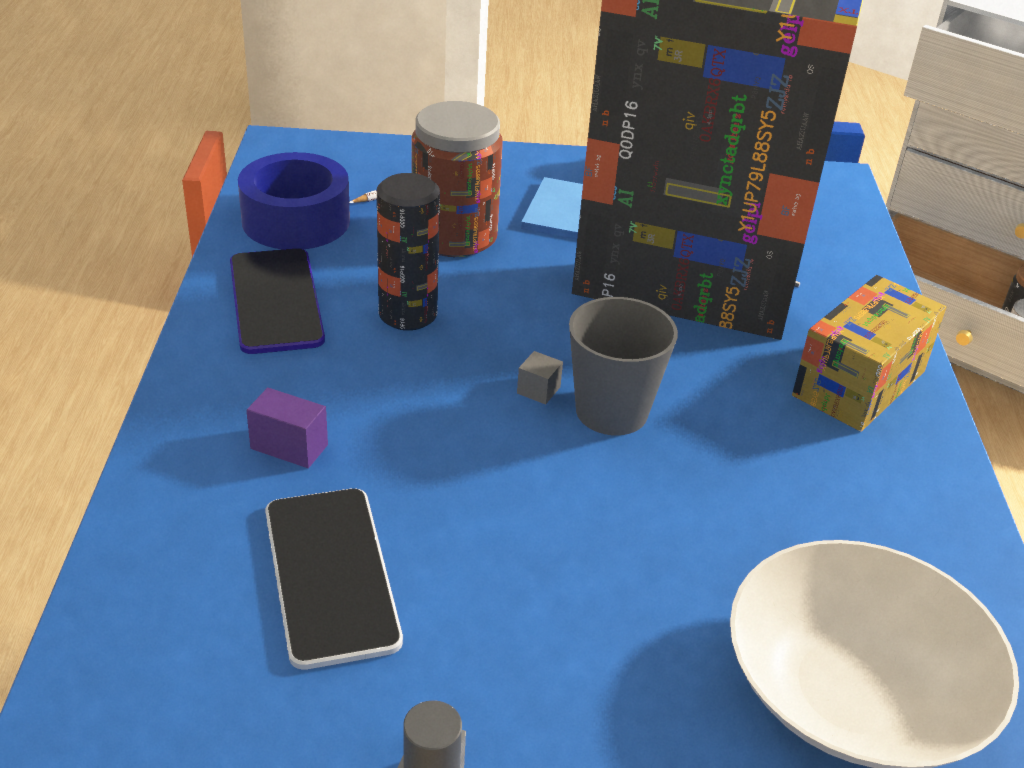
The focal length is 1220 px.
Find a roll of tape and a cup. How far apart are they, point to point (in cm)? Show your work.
Roll of tape: pixel (297, 214), depth ≈ 116.0 cm
Cup: pixel (617, 381), depth ≈ 95.1 cm
Offset in the image plane ≈ 32.6 cm
Depth offset = 116.0 − 95.1 = 20.9 cm
Total distance = √(offset in the image plane² + depth offset²) = √(32.6² + 20.9²) = 38.7 cm
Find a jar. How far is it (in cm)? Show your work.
Pixel: (461, 172)
Opposite edges: (457, 101), (457, 256)
Apparent size = 256 − 101 = 155 px
Actual size ≈ 14.6 cm
Distance from the camera = focal length × actual size / apparent size = 1220 × 14.6 / 155 = 114.9 cm
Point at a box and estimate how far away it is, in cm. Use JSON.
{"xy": [867, 351], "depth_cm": 98.5}
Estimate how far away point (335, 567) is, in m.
0.860
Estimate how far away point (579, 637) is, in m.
0.833
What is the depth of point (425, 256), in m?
1.046
